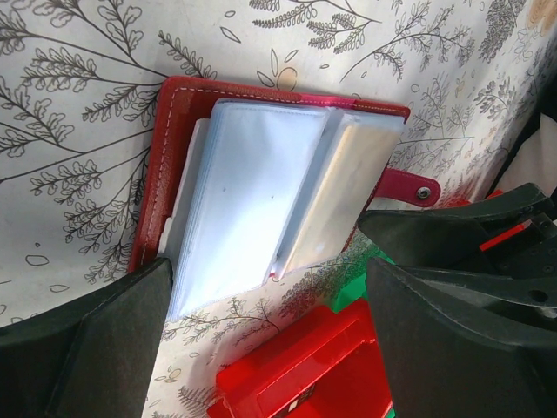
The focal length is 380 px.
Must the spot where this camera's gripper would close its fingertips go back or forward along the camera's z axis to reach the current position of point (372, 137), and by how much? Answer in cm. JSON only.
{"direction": "forward", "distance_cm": 4.3}

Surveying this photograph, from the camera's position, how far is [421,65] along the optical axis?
0.687 feet

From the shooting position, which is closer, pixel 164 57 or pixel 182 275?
pixel 164 57

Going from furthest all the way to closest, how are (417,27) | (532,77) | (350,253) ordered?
(532,77)
(350,253)
(417,27)

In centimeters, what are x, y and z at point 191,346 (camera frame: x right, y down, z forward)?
(-4.7, 7.4, 20.1)

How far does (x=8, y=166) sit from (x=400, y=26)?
169 mm

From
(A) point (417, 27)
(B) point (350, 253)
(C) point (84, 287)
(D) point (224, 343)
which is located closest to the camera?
(C) point (84, 287)

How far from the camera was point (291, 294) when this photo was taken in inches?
9.87

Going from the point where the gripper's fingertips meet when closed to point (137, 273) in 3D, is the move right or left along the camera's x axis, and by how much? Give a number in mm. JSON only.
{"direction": "left", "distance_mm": 42}

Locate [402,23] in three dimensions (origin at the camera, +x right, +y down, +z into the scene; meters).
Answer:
(0.059, -0.088, 0.177)

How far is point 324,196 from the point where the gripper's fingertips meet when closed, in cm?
5.6

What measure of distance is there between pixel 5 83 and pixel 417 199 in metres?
0.237

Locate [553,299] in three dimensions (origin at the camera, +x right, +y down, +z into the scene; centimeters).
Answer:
(13.4, 4.4, 18.1)

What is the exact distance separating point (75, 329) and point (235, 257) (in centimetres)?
9.0

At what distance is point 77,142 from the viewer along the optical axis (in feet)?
0.342

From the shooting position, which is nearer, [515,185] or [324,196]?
[324,196]

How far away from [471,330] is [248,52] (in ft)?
0.347

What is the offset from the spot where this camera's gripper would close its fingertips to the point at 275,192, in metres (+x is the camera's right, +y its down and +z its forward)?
(0.002, -0.027, 0.011)

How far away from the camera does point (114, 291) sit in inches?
4.06

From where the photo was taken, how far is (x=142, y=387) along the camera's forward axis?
0.113 metres

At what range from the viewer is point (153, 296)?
0.124 m

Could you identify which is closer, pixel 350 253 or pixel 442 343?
pixel 442 343

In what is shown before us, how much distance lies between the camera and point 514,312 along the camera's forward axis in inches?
7.54

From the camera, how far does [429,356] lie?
0.291 feet

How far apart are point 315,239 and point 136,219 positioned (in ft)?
0.352

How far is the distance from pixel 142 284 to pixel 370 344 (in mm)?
198

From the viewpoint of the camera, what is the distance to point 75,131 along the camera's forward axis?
0.337 ft
